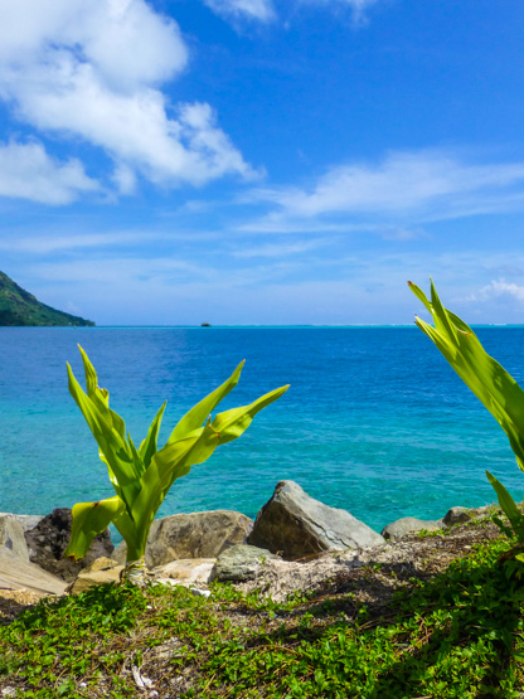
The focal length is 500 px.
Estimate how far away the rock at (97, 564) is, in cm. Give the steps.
Edge pixels: (82, 570), (118, 564)
True size ≈ 34.4 cm
Size in pixels = √((118 - 82)² + (570 - 564)²) = 36 px
Depth = focal length × true size / size in pixels = 500 × 34.4 / 36 = 477.8 cm
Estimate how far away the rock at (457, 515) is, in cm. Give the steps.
Edge pixels: (442, 520), (477, 510)
True size ≈ 42.1 cm
Size in pixels = √((477 - 442)² + (520 - 510)²) = 36 px
Depth = focal length × true size / size in pixels = 500 × 42.1 / 36 = 584.7 cm
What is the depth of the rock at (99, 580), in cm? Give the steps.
Edge pixels: (72, 585), (121, 571)
True size ≈ 35.1 cm
Size in pixels = √((121 - 72)² + (585 - 571)²) = 51 px
Depth = focal length × true size / size in pixels = 500 × 35.1 / 51 = 344.1 cm
